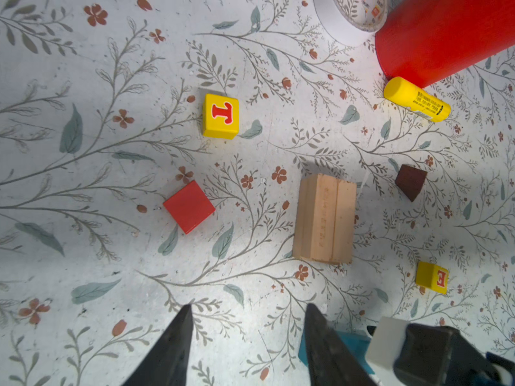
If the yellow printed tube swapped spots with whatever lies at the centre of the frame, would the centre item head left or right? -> Right
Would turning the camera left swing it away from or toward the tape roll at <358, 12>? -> Away from
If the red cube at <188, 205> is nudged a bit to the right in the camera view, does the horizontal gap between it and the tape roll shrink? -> Yes
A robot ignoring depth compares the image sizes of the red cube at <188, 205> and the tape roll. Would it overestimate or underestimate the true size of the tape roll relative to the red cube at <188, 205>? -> Underestimate
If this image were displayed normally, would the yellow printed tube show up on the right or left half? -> Right
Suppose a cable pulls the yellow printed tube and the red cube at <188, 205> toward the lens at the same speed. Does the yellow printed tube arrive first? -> No
